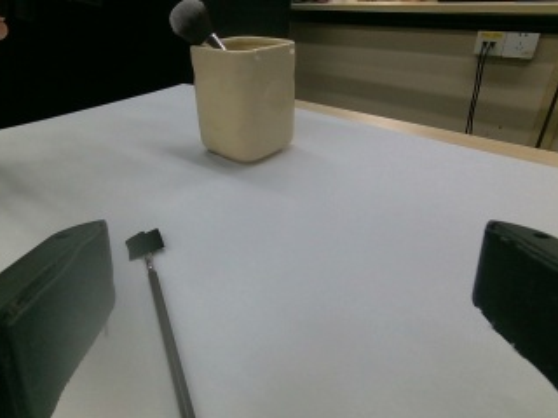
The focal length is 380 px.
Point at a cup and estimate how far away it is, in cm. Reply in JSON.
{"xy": [244, 74], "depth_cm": 33.1}
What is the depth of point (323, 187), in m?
0.334
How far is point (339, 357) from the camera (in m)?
0.185
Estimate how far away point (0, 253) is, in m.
0.269
